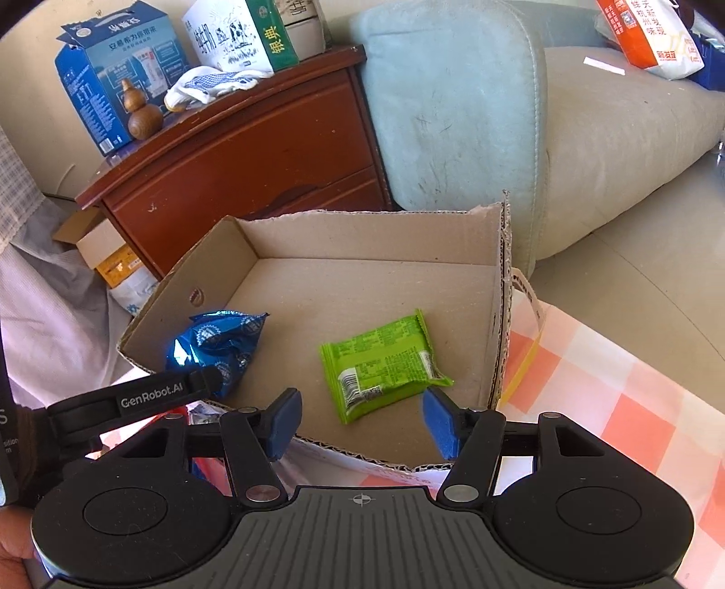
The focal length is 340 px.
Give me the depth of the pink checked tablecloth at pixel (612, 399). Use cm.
Depth: 18.8 centimetres.
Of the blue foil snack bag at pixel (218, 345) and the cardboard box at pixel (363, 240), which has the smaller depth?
The blue foil snack bag, it seems.
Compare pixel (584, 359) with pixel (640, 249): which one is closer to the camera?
I'd say pixel (584, 359).
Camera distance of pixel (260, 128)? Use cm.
43.4 centimetres.
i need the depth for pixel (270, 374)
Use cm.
Roughly 27.6 centimetres.
